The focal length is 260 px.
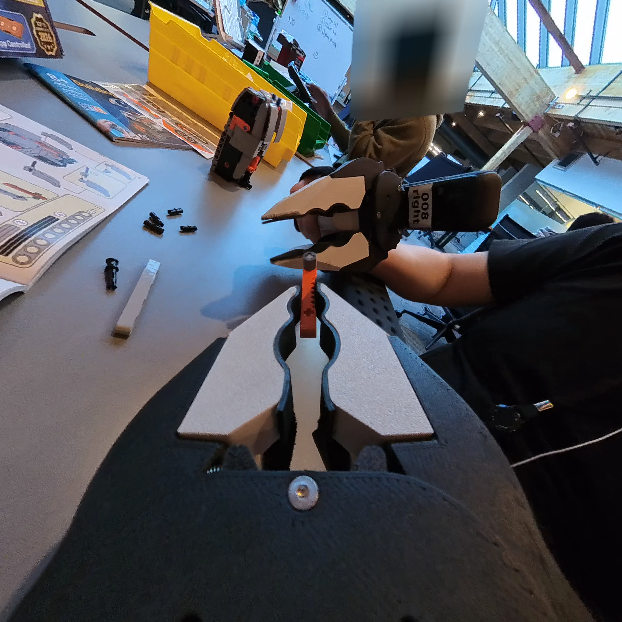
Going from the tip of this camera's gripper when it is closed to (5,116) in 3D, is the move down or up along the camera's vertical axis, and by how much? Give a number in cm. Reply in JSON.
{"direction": "up", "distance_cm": 14.8}

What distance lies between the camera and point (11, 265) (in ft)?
0.464

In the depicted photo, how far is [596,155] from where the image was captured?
4.913m

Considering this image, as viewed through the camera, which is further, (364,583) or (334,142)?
(334,142)

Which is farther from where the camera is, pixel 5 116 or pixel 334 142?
pixel 334 142

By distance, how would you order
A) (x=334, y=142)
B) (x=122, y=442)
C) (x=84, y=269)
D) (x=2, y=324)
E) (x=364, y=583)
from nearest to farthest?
(x=364, y=583)
(x=122, y=442)
(x=2, y=324)
(x=84, y=269)
(x=334, y=142)

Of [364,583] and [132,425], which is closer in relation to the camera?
[364,583]

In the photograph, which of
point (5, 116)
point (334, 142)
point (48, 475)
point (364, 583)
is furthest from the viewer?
point (334, 142)

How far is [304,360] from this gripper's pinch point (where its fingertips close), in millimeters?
97

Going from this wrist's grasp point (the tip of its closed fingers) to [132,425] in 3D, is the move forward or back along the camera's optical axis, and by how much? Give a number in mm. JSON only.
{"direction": "back", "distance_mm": 86}

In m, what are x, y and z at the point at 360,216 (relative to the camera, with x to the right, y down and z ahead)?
(0.047, -0.088, 0.245)

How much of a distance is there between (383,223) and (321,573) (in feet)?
0.817

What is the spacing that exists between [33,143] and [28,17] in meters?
0.158

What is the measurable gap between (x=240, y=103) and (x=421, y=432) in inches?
15.87

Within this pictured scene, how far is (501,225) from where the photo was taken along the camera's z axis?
1.678 m

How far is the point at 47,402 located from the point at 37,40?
1.251 feet

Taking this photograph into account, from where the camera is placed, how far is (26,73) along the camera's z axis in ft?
0.915

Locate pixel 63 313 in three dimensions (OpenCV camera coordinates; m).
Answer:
(-0.139, 0.002, 0.147)

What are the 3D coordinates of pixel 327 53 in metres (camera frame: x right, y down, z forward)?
(0.193, -2.981, 3.018)

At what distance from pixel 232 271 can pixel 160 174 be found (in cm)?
15.4

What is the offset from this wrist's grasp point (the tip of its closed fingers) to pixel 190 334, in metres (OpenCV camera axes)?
(-0.084, 0.031, 0.030)

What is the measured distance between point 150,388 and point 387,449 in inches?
5.43

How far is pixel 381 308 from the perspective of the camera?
0.339m

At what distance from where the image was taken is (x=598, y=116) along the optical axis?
4.181 meters

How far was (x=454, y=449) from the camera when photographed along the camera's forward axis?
6.1 cm

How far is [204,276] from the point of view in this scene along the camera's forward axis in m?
0.228

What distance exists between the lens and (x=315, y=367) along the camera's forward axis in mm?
232
